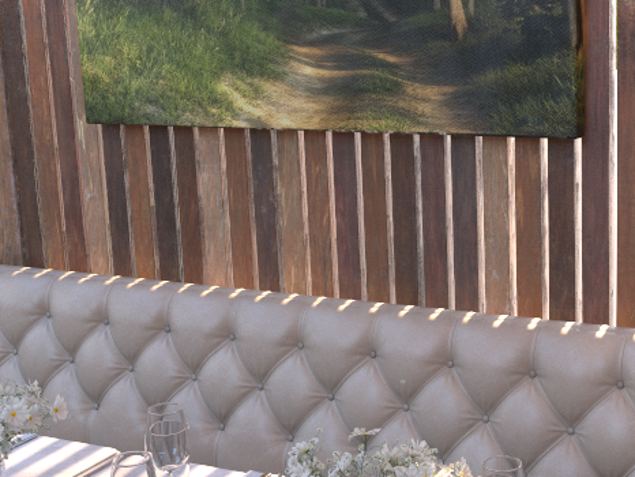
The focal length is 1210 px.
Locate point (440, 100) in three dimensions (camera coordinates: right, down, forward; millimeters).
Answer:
(335, -375, 3252)

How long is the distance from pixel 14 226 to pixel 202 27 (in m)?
1.12

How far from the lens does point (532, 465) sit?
122 inches

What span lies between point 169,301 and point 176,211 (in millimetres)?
322

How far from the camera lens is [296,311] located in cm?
352

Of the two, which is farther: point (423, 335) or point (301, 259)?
point (301, 259)

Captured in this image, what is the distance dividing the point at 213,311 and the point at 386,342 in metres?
0.59

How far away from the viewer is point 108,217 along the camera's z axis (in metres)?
4.08

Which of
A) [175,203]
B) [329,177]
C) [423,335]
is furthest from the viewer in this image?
[175,203]

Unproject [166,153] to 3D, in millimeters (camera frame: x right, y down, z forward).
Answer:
(-471, -269, 3874)

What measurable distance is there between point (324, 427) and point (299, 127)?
861 mm

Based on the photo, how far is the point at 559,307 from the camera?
327 cm

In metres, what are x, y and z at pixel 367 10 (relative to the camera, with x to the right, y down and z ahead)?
(0.14, -0.63, 3.32)

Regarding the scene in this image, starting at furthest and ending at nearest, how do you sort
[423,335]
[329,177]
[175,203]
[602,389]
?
1. [175,203]
2. [329,177]
3. [423,335]
4. [602,389]

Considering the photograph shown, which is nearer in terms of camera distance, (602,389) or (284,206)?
(602,389)

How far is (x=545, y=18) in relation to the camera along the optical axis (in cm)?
305

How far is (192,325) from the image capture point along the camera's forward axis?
3660 millimetres

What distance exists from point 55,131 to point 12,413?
1.74 m

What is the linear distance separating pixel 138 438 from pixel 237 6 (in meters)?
1.33

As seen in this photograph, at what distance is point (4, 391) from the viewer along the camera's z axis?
267cm

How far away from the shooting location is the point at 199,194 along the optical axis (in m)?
3.86

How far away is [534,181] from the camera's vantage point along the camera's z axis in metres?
3.24

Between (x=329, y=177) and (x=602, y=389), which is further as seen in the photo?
(x=329, y=177)
